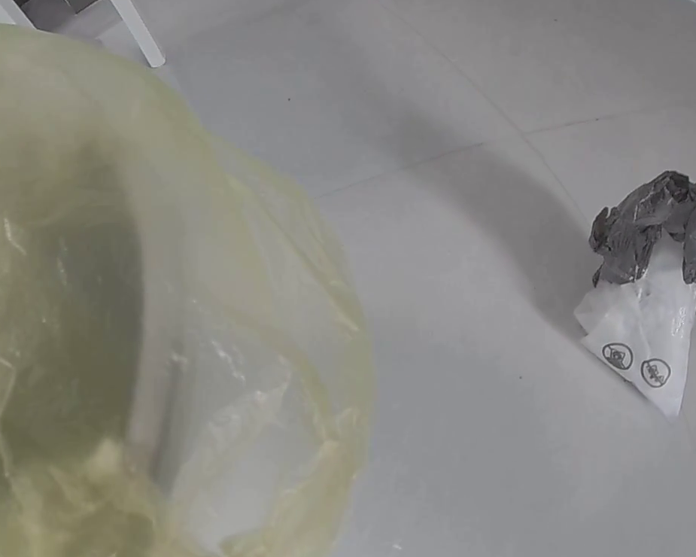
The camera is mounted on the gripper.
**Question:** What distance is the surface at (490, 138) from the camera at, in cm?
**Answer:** About 42.8 cm from the camera.

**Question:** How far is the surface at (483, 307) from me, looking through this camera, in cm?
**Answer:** Approximately 33.6 cm.

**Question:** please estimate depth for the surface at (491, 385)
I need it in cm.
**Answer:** About 30.4 cm.

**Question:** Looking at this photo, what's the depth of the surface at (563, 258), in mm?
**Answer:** Looks like 354 mm.

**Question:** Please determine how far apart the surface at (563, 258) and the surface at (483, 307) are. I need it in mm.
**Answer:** Close to 94 mm.

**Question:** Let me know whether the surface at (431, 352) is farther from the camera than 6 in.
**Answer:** yep

